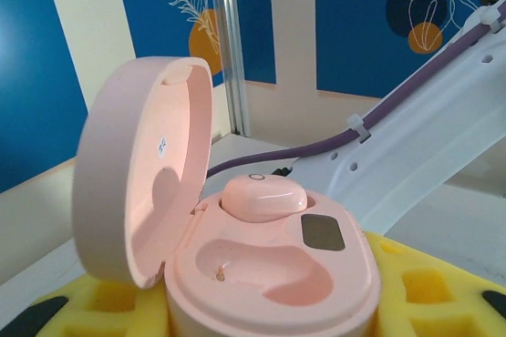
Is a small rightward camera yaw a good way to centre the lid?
No
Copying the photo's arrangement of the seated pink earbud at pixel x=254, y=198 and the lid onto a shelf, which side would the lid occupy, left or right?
Left
